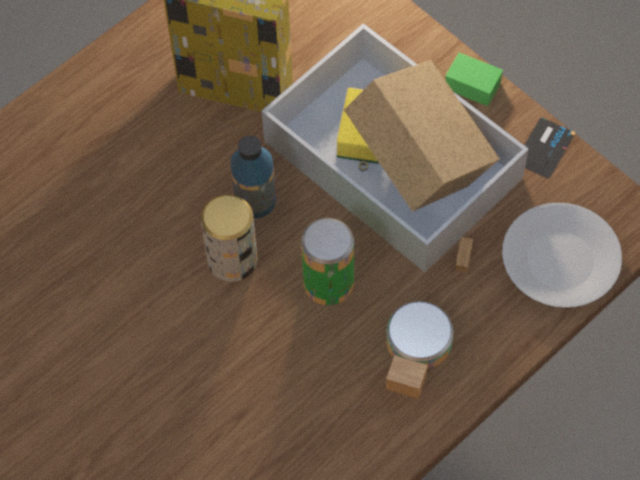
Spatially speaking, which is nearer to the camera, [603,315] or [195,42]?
[195,42]

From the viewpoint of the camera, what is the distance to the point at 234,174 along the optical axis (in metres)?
2.085

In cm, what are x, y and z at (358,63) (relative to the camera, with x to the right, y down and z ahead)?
(5.5, -25.2, 228.3)

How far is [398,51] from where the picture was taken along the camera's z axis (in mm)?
2204

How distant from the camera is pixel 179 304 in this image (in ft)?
6.900

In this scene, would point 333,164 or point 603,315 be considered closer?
point 333,164

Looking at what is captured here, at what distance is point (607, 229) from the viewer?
212.5 centimetres

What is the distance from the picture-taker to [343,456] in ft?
6.549

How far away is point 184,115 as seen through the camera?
224.8cm

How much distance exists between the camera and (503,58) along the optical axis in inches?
121.39

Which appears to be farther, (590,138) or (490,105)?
(590,138)

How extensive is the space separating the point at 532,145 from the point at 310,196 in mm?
317

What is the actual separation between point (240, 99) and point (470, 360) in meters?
0.497

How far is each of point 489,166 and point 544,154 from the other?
112 millimetres

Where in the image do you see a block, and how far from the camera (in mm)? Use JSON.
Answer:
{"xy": [473, 79], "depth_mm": 2231}

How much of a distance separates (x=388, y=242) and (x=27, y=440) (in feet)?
1.766

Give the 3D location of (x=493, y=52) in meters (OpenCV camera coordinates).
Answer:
(0.335, -0.362, 3.091)

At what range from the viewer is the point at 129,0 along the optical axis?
10.385 feet

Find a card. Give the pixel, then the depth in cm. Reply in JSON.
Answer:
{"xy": [546, 146], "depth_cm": 221.3}
